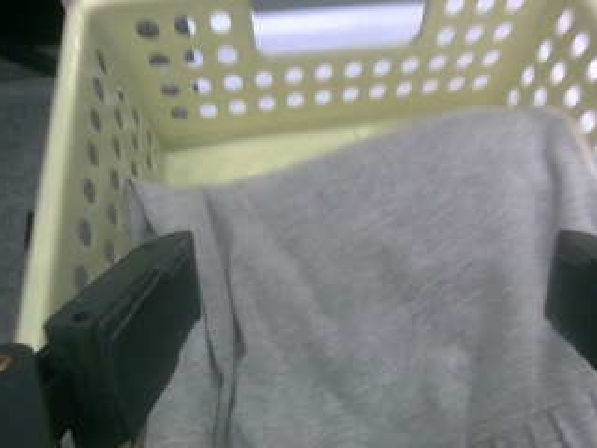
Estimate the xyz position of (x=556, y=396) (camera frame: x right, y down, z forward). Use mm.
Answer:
(82, 55, 122)

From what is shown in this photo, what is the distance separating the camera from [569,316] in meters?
0.084

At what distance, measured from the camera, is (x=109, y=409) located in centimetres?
6.5

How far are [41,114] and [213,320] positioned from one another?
3.833 ft

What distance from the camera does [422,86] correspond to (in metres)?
0.217

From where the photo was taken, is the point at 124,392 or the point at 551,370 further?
the point at 551,370

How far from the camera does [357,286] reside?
163mm

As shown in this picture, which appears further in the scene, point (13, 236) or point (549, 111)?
point (13, 236)

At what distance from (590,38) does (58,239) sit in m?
0.210

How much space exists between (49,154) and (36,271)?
38 mm

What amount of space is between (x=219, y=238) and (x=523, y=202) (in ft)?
0.415

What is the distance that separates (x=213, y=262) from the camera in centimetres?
17.0

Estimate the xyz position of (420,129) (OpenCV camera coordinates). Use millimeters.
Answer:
(57, -44, 185)

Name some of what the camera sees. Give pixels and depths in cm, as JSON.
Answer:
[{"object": "basket wall", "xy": [325, 84], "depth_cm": 20.8}, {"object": "grey cloth", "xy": [402, 280], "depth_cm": 15.7}]

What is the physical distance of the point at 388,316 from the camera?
15.5 cm

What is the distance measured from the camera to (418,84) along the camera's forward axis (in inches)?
8.50

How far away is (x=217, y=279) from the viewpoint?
0.167m
